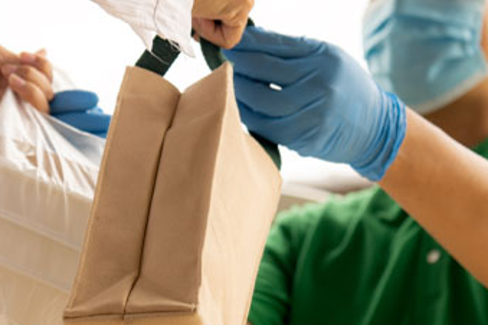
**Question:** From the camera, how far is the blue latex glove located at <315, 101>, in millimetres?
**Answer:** The camera is 1052 millimetres from the blue latex glove located at <315, 101>.

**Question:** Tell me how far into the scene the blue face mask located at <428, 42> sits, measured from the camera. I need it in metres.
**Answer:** It's roughly 1.325 metres from the lens.

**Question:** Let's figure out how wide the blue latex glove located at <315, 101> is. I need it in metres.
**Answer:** Looks like 0.090 metres.

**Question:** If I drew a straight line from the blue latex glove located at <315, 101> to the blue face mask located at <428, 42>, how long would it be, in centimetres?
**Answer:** It comes to 31.9 centimetres.

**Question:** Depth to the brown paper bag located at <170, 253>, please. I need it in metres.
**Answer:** Roughly 0.820 metres.

